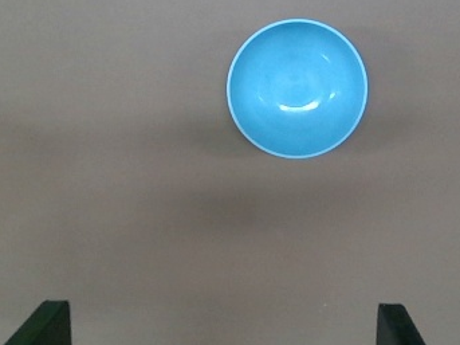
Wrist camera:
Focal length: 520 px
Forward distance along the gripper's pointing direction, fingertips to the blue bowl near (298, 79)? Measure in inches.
14.9 in
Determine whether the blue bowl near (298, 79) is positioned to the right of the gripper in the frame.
Yep
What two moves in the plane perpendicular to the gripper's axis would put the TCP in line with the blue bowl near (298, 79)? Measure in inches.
2.0 in right, 2.7 in up
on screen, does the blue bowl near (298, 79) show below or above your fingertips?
Above
